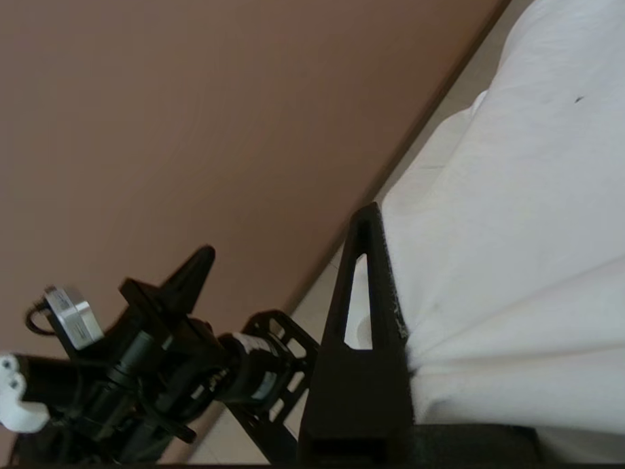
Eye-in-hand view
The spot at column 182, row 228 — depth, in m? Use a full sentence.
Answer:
The estimated depth of the spot at column 182, row 228 from the camera is 0.980 m.
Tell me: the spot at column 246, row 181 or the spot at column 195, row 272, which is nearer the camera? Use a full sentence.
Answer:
Of the spot at column 246, row 181 and the spot at column 195, row 272, the one in front from the camera's view is the spot at column 195, row 272.
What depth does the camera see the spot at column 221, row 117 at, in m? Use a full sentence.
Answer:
Seen from the camera, the spot at column 221, row 117 lies at a depth of 0.887 m.
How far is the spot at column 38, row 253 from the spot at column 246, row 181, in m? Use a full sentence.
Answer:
Taking depth into account, the spot at column 38, row 253 and the spot at column 246, row 181 are 0.409 m apart.
